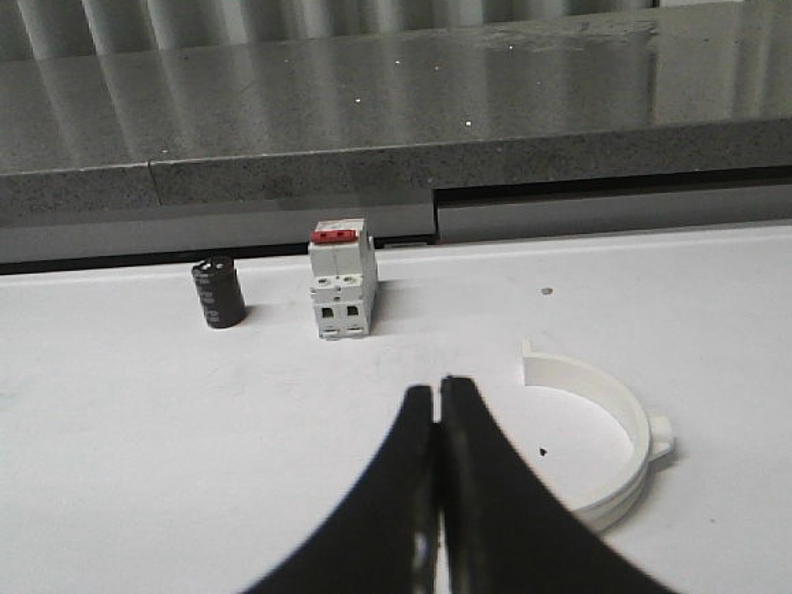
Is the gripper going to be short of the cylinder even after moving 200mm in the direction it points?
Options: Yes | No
Yes
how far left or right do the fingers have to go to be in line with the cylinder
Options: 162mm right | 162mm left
162mm left
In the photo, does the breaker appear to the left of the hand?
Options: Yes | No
Yes
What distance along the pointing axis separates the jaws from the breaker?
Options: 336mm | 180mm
336mm
